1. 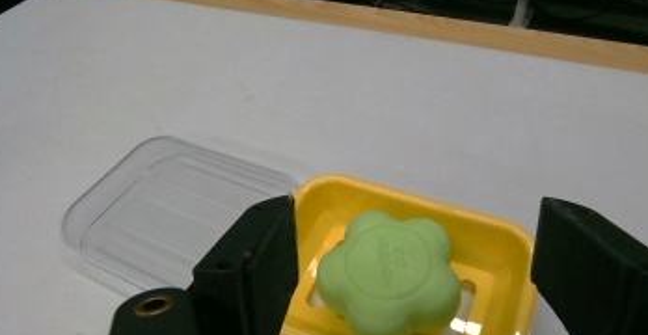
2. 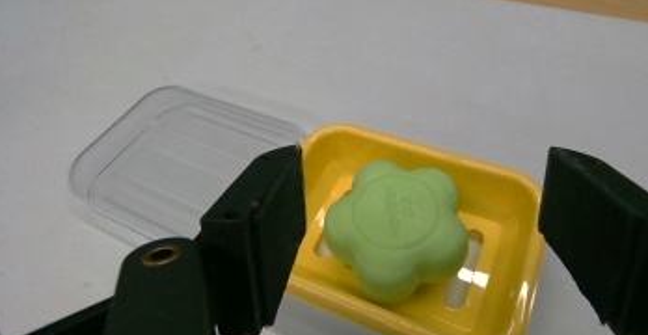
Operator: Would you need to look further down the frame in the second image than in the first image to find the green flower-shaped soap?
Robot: No.
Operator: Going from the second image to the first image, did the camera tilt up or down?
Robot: Up.
